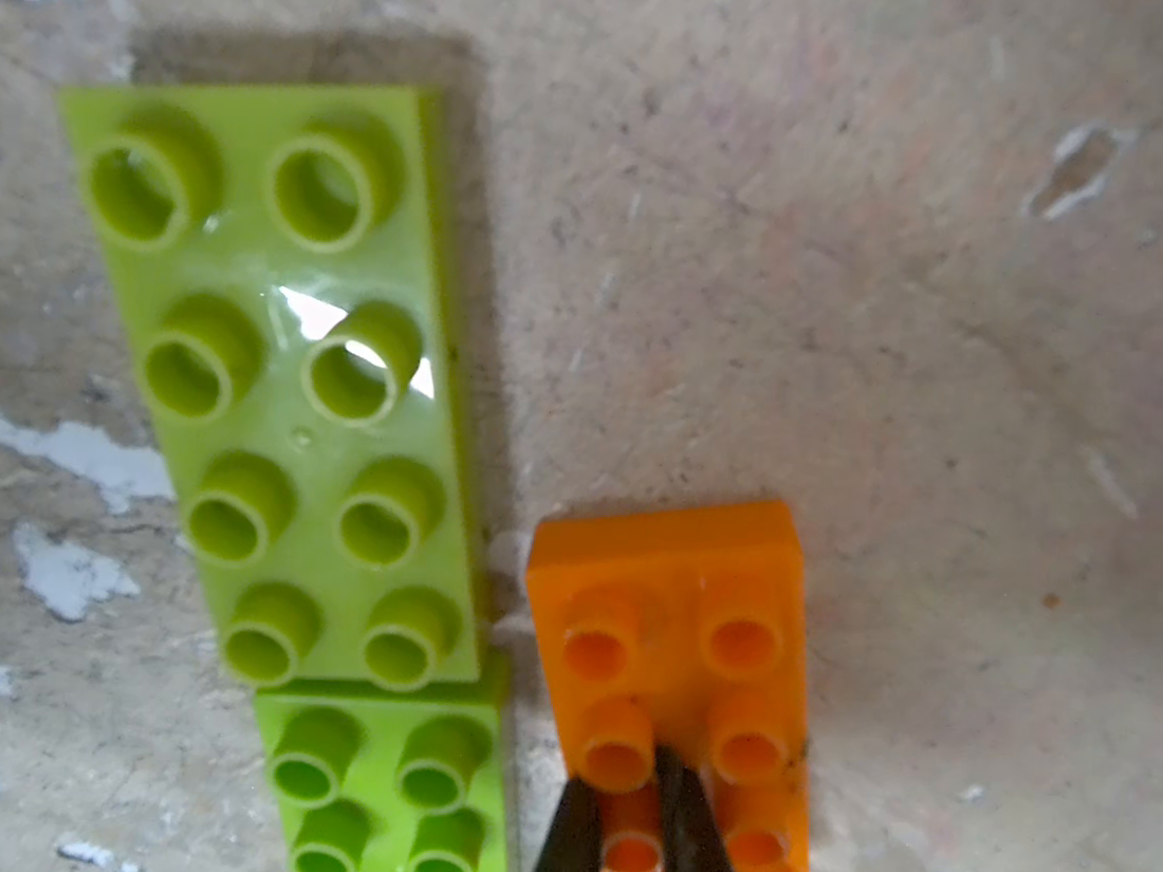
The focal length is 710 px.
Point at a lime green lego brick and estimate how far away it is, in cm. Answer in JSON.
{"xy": [265, 197], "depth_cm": 6.2}
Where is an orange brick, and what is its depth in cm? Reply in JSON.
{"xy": [667, 598], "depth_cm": 8.4}
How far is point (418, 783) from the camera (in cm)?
9.1
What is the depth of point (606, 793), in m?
0.089
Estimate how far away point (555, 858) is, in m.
0.077
